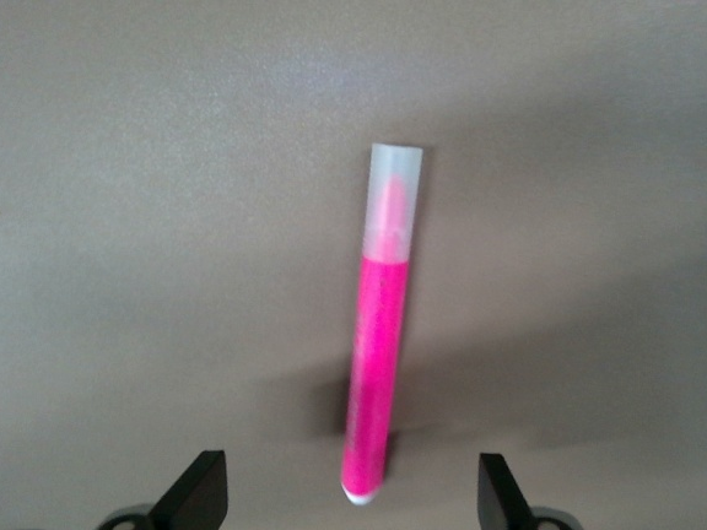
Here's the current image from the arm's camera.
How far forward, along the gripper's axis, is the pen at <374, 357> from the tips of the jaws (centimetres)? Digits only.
0.5

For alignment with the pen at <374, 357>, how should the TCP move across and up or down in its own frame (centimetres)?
0.6 right / 3.8 up

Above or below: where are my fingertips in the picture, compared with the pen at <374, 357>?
below

